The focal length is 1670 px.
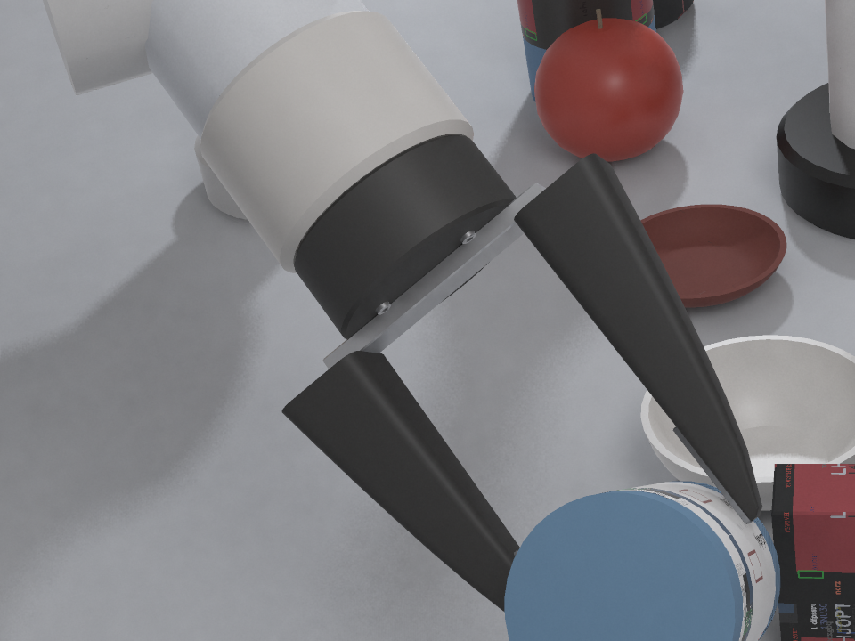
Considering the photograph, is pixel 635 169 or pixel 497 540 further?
pixel 635 169

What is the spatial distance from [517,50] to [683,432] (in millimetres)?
594

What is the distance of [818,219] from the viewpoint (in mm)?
804

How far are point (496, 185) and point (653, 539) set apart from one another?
133 mm

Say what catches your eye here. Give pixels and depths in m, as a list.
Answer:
- bowl (715,250): 0.804 m

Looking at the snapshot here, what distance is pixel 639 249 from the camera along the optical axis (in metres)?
0.48

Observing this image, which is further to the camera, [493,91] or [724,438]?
[493,91]

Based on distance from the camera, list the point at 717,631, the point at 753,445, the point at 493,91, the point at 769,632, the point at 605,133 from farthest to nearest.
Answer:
the point at 493,91, the point at 605,133, the point at 753,445, the point at 769,632, the point at 717,631

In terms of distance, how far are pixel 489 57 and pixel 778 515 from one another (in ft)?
1.79

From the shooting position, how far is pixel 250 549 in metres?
0.69

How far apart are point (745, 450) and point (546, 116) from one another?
1.391 ft

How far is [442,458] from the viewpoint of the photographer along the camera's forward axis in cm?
50.5

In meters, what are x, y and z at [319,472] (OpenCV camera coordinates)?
(-0.047, 0.065, 0.721)

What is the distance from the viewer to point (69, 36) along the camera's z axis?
0.52 m

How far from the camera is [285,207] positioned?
1.632 feet

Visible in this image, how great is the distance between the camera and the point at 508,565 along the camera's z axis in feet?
1.62

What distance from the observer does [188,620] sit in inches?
25.86

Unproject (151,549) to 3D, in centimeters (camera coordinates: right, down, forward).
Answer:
(-11.5, 9.5, 69.7)
